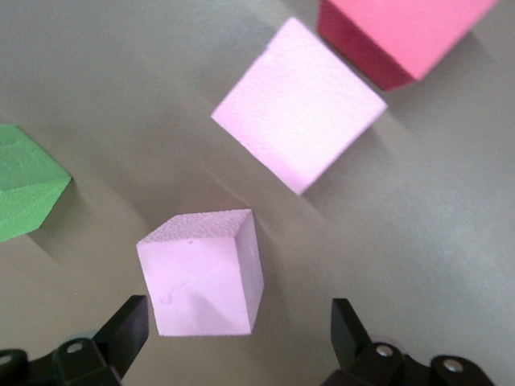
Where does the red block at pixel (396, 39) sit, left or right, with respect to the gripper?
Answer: Looks like right.
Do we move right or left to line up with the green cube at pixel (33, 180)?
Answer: From what I can see, left.
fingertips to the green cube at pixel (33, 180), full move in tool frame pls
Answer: The fingertips will meet the green cube at pixel (33, 180) after a gripper-frame move of 146 mm to the left, 69 mm up and 55 mm forward.
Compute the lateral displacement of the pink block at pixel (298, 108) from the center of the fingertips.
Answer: For the pink block at pixel (298, 108): 28 mm to the right.
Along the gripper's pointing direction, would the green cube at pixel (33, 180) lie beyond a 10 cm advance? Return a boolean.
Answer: False
